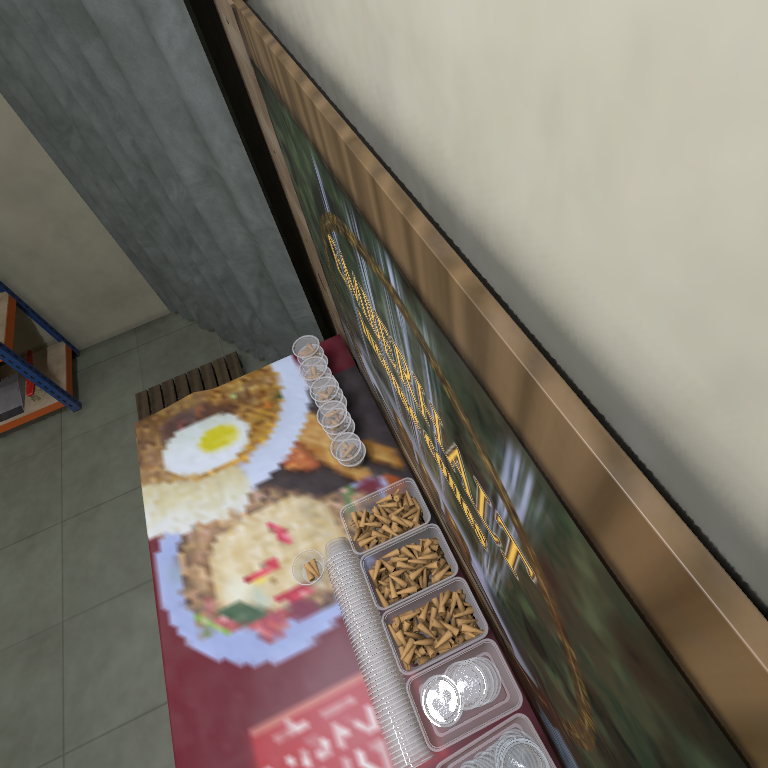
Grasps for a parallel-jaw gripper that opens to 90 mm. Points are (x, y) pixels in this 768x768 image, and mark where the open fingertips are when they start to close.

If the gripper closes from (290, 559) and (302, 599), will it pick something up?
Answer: No

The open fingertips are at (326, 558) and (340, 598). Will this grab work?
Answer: No

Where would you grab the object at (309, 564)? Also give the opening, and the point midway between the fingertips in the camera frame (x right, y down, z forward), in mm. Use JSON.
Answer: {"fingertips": [[301, 576], [324, 566]], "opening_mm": 48, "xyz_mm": [-139, 366, 914]}

